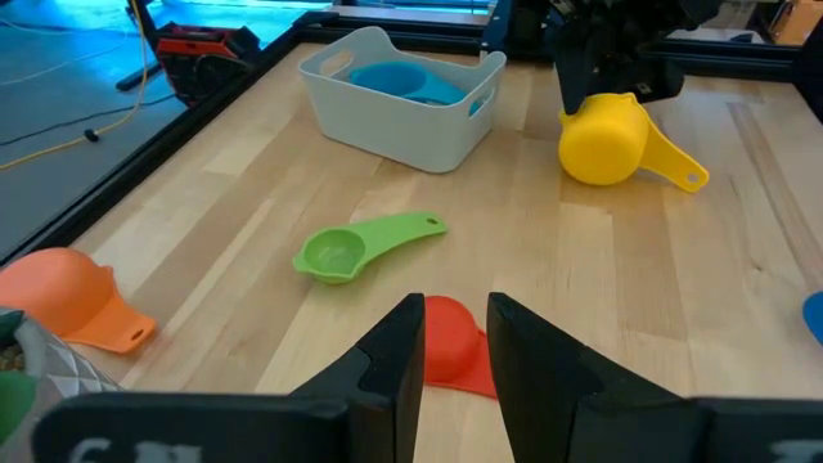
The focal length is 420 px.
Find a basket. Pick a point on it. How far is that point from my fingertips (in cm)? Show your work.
Where the fingertips would meet: pixel (453, 308), depth ~ 11.0 cm
Basket: pixel (400, 109), depth ~ 38.8 cm
Forward = object depth - fingertip depth = 38.8 - 11.0 = 27.8 cm
Right of the fingertips ~ -2.4 cm
Down from the fingertips ~ -13.6 cm
Straight-line distance = sqrt(forward**2 + right**2 + down**2) = sqrt(27.8**2 + (-2.4)**2 + (-13.6)**2) = 31.0 cm
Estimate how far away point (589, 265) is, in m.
0.34
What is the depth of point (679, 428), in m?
0.04
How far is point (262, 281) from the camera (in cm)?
34.4
